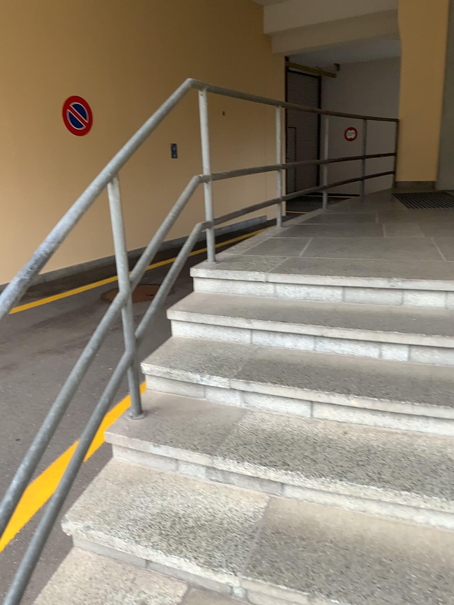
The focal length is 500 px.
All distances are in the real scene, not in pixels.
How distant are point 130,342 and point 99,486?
1.80 ft

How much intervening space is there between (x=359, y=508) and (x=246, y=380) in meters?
0.64

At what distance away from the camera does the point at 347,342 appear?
2.21 m

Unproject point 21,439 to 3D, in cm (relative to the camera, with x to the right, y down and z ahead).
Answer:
(-117, 82, 286)

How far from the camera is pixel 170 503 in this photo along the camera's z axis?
5.78ft

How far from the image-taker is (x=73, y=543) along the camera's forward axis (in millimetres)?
1694

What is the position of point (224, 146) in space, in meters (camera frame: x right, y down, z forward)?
(-0.01, -0.93, 3.13)

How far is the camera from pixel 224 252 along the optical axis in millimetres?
2961

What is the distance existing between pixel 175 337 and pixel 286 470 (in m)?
0.91

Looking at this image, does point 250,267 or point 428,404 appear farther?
point 250,267

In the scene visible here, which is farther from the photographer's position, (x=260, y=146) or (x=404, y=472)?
(x=260, y=146)

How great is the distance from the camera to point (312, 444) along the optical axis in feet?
5.98

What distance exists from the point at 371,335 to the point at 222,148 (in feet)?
5.08

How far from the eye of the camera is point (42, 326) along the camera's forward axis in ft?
14.9

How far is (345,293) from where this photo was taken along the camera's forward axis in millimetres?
2461

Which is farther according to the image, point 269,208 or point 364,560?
point 269,208

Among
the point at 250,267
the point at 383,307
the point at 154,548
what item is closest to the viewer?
the point at 154,548

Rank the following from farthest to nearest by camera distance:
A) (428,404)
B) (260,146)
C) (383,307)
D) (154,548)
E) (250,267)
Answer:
(260,146) → (250,267) → (383,307) → (428,404) → (154,548)

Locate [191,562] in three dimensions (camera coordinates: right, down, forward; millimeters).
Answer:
(-105, 809, 1524)

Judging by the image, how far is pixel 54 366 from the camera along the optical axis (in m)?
3.85

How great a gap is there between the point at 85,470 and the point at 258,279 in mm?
1228

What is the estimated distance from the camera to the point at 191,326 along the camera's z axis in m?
2.44

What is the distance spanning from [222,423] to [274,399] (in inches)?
9.2
